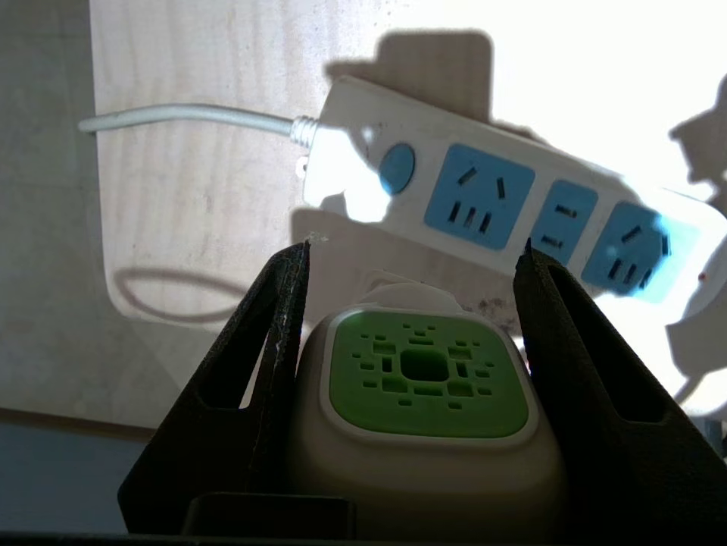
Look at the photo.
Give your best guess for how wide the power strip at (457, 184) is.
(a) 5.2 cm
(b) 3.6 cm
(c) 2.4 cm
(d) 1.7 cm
(a) 5.2 cm
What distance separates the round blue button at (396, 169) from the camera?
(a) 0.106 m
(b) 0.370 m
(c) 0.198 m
(c) 0.198 m
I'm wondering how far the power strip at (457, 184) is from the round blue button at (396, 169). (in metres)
0.025 m
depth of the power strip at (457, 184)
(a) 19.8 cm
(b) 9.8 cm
(a) 19.8 cm
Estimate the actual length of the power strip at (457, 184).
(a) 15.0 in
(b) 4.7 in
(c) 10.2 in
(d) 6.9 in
(d) 6.9 in
